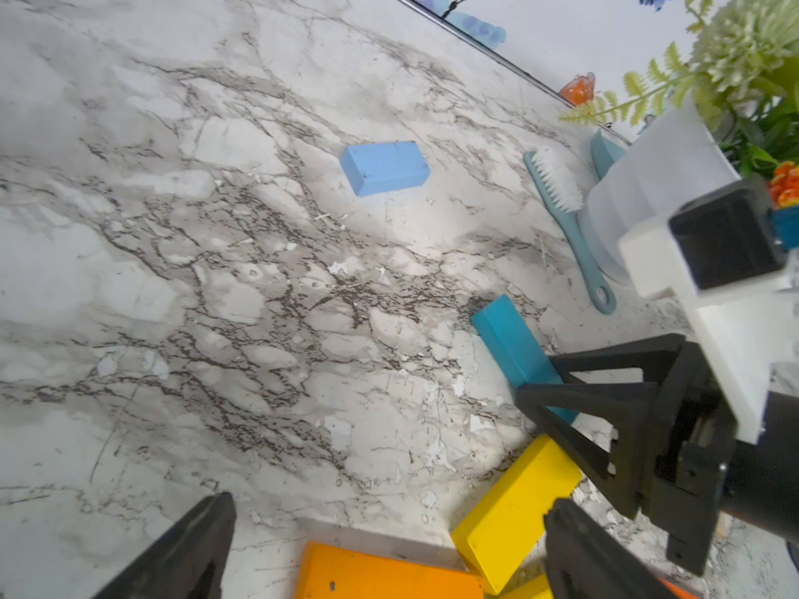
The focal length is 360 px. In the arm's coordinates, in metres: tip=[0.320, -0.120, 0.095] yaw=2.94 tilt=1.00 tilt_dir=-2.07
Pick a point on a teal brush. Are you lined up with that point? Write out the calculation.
Teal brush: pixel (554, 181)
Where the gripper would land if it went straight down: (306, 507)
Gap right in the picture: about 0.202 m
Gap up in the picture: about 0.252 m
Picture right, in the arm's axes = (cos(yaw), sin(yaw)) = (cos(2.94), sin(2.94)) = (-0.980, 0.200)
Picture up, in the arm's axes = (-sin(yaw), cos(yaw)) = (-0.200, -0.980)
Move = gap right * picture right + gap up * picture up = 0.202 * (-0.980, 0.200) + 0.252 * (-0.200, -0.980) = (-0.248, -0.207) m
New position = tip + move = (0.320, -0.120) + (-0.248, -0.207) = (0.072, -0.327) m
Length of the move = sqrt((-0.248)^2 + (-0.207)^2) = 0.323 m
Lined up (within 0.02 m)? 0.323 >= 0.02, so no
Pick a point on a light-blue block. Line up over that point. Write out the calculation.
Light-blue block: pixel (381, 166)
Where the gripper would land if it went straight down: (306, 507)
Gap right in the picture: about 0.027 m
Gap up in the picture: about 0.193 m
Picture right, in the arm's axes = (cos(yaw), sin(yaw)) = (cos(2.94), sin(2.94)) = (-0.980, 0.200)
Picture up, in the arm's axes = (-sin(yaw), cos(yaw)) = (-0.200, -0.980)
Move = gap right * picture right + gap up * picture up = 0.027 * (-0.980, 0.200) + 0.193 * (-0.200, -0.980) = (-0.065, -0.184) m
New position = tip + move = (0.320, -0.120) + (-0.065, -0.184) = (0.255, -0.304) m
Length of the move = sqrt((-0.065)^2 + (-0.184)^2) = 0.195 m
Lined up before moving (within 0.02 m)? 0.195 >= 0.02, so no
